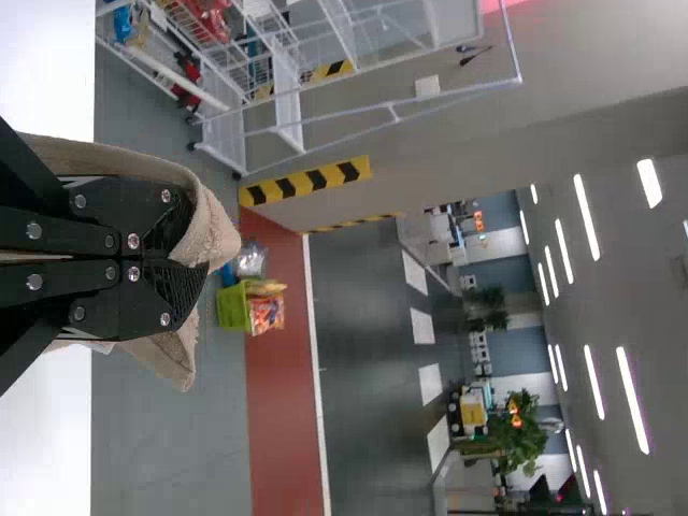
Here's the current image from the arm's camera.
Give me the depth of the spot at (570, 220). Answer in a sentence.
Seen from the camera, the spot at (570, 220) lies at a depth of 721.2 cm.
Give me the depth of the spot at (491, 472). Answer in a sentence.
Seen from the camera, the spot at (491, 472) lies at a depth of 977.7 cm.
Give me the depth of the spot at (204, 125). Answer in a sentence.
Seen from the camera, the spot at (204, 125) lies at a depth of 212.9 cm.
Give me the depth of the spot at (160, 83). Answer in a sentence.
Seen from the camera, the spot at (160, 83) lies at a depth of 183.5 cm.
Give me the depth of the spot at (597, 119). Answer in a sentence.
Seen from the camera, the spot at (597, 119) lies at a depth of 195.6 cm.
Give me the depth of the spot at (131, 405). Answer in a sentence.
Seen from the camera, the spot at (131, 405) lies at a depth of 152.2 cm.
